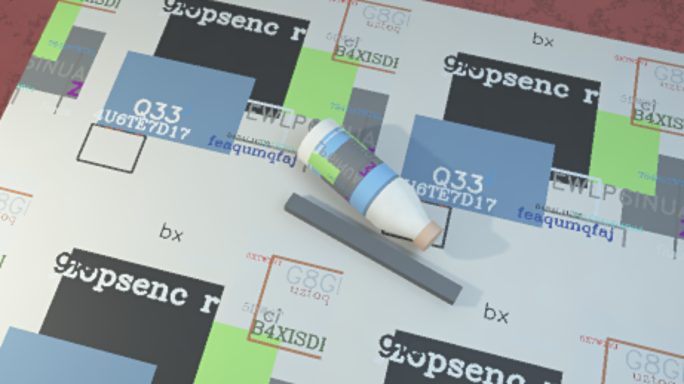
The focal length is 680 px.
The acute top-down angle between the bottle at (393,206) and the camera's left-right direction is 44°.
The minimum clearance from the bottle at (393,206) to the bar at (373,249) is 1.0 centimetres.
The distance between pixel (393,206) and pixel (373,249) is 5.2 centimetres.
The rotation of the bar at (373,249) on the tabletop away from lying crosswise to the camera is 31°.
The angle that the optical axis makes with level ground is 64°.
